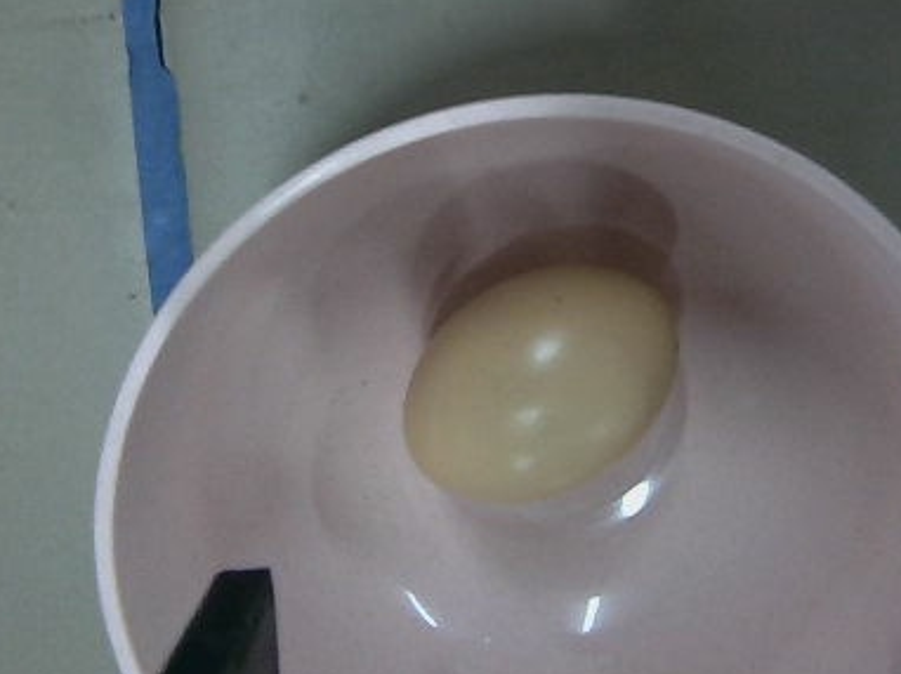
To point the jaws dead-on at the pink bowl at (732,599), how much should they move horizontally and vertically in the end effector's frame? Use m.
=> 0.031 to the right and 0.031 down
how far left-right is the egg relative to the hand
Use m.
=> 0.008 to the left
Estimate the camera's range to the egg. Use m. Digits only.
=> 0.205
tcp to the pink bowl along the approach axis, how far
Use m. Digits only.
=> 0.061
